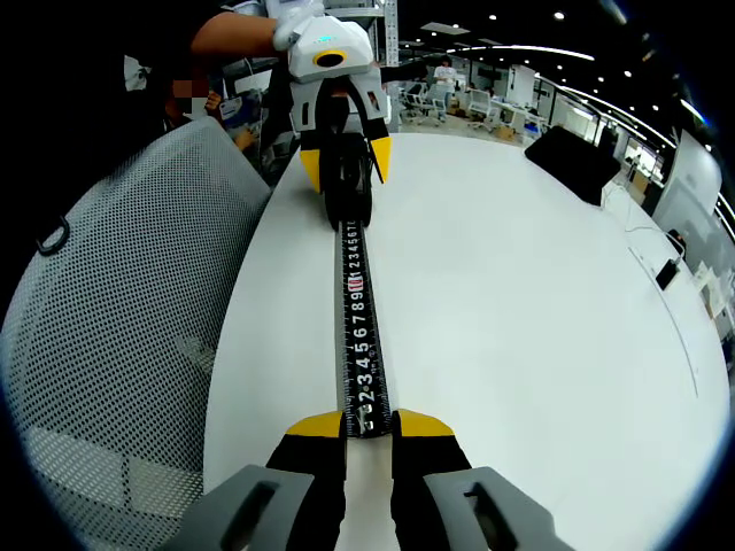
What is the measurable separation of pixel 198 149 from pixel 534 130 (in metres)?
5.08

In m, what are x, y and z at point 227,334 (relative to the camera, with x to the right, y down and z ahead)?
(-0.110, 0.034, 0.163)

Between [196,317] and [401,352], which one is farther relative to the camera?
[196,317]

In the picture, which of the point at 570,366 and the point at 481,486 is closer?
the point at 481,486

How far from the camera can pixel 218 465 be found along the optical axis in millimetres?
101

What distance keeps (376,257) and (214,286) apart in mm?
166

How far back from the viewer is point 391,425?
110mm

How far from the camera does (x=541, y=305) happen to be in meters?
0.17

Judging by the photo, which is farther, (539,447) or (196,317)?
(196,317)

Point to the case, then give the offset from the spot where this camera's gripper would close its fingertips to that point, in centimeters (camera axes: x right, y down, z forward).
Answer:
(348, 189), offset (-2.4, -15.6, 8.7)

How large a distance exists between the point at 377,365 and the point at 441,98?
4821 mm

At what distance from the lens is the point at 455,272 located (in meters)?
0.20

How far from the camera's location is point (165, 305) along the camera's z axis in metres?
0.15

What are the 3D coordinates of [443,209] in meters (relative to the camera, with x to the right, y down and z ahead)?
(0.084, -0.092, 0.258)

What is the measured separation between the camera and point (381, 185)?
11.65 inches

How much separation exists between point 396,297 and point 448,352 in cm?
5.6

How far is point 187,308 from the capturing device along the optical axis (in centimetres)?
17.4

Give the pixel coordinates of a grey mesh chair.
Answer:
(102, 311)

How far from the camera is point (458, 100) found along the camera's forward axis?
315.4cm
